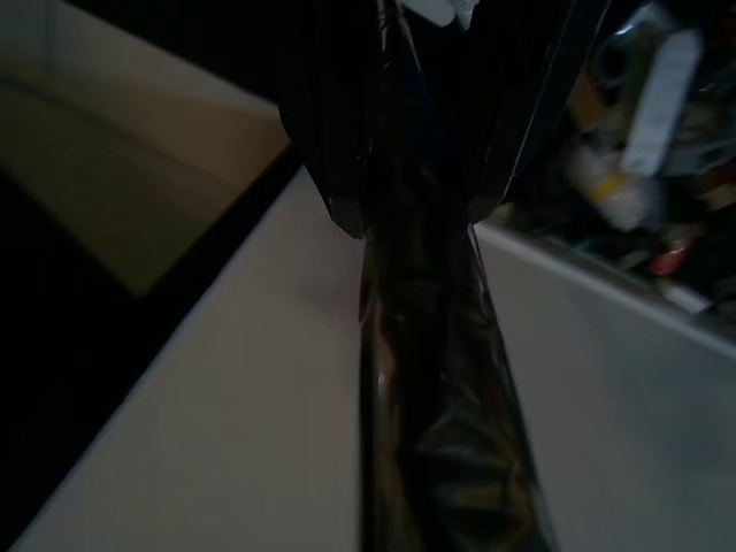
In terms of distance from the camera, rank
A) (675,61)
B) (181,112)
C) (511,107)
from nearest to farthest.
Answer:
(511,107) < (675,61) < (181,112)

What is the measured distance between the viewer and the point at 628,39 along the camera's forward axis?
552 millimetres

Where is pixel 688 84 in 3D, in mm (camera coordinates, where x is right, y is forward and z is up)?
(395, 552, 241)

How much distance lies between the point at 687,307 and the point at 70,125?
107.7 cm

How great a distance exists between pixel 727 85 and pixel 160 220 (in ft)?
2.94

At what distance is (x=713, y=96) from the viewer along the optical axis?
0.56 metres

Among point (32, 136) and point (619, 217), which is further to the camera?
point (32, 136)

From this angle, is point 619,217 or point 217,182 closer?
point 619,217

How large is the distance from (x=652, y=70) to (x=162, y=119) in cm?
72.7

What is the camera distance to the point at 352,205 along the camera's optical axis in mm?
81

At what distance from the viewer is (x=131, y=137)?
0.80 meters

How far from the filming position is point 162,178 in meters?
0.82

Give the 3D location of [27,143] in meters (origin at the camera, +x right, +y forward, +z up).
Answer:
(-0.616, 0.821, 0.251)

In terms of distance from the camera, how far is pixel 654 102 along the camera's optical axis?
21.68 inches

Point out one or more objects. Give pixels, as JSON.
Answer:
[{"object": "broom handle", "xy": [431, 378]}]

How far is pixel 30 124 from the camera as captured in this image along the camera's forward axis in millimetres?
806

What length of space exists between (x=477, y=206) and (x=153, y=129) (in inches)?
33.08

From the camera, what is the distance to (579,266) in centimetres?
65.1
